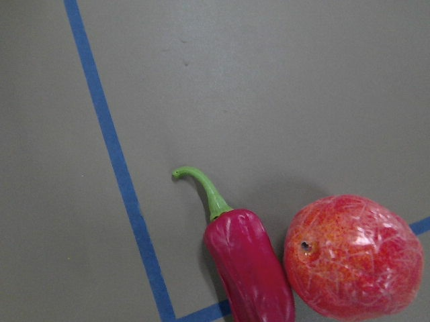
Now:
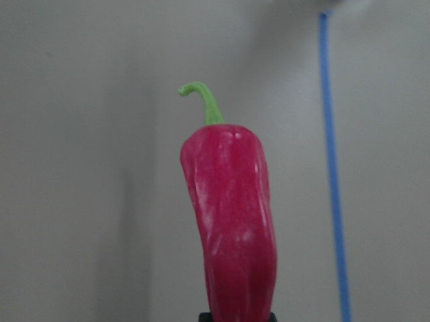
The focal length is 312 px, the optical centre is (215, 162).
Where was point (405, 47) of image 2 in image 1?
out of view
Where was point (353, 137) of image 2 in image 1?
[119, 49]
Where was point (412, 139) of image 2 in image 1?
[197, 30]
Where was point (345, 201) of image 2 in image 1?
[126, 127]
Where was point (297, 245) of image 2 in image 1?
[72, 202]
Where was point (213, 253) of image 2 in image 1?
moved
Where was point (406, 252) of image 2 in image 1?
[223, 164]
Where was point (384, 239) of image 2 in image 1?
[189, 157]
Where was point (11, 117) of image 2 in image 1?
out of view
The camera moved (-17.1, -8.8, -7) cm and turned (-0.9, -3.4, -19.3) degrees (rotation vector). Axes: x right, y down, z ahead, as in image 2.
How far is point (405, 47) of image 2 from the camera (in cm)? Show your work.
Match in image 1: out of view, so can't triangulate
Estimated depth ≈ 34.9 cm
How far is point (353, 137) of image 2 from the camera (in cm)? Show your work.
Match in image 1: (119, 49)
Lens distortion: small
With the camera's turn undone = (119, 49) rotated by (0.9, 3.4, 19.3) degrees = (181, 23)
Shift in x = 181 - 353 = -172 px
Pixels from centre = 181 - 215 = -34 px
Depth = (focal length * move right - pixels from centre * move ahead) / shift = (312 * (-17.1) - (-34) * (-7)) / (-172) = (-5335.2 - 238) / (-172) = -5573.2 / (-172) = 32.4 cm
